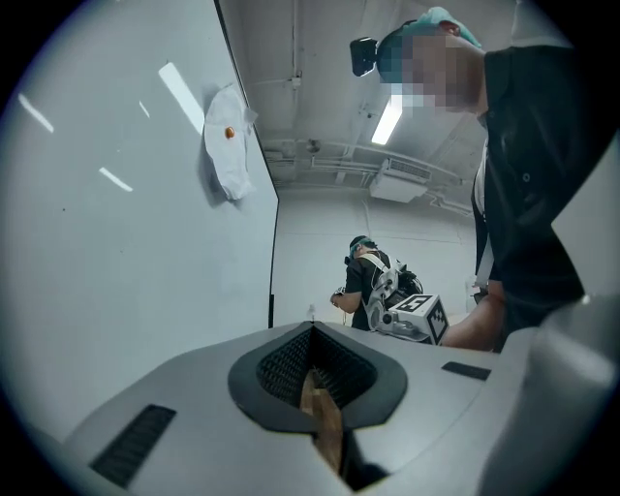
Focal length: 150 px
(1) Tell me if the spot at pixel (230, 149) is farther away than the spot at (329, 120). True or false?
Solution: false
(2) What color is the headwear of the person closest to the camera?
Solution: Teal
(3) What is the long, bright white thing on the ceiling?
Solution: A ceiling light
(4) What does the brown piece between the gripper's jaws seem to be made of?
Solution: Wood
